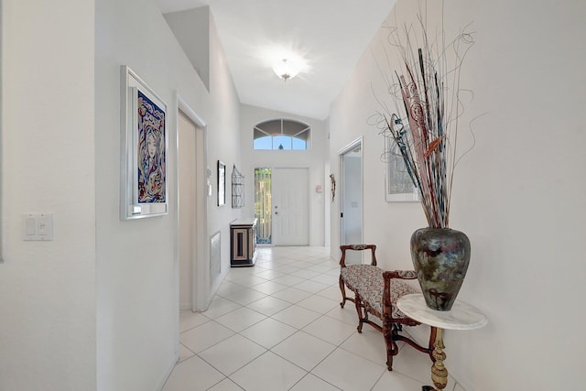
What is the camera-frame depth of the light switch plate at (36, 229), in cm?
106.8
